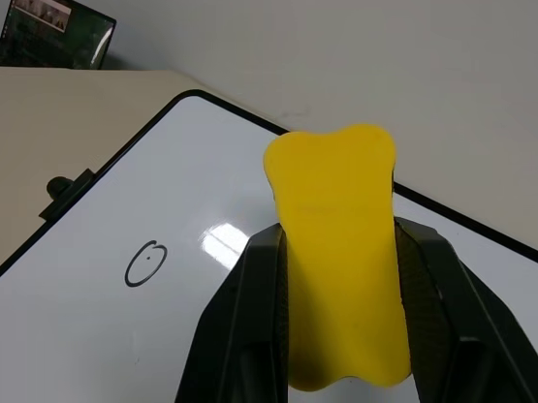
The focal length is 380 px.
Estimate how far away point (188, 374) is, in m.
0.059
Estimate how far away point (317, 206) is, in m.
0.097
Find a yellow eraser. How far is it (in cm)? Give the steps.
Pixel: (337, 250)
Edge pixels: (327, 133), (349, 377)
Size in the image = √((349 − 327)² + (377 − 133)²) = 245 px
Real size ≈ 6.2 cm
Depth = focal length × real size ÷ size in the image = 380 × 6.2 ÷ 245 = 9.6 cm
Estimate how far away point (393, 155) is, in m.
0.101
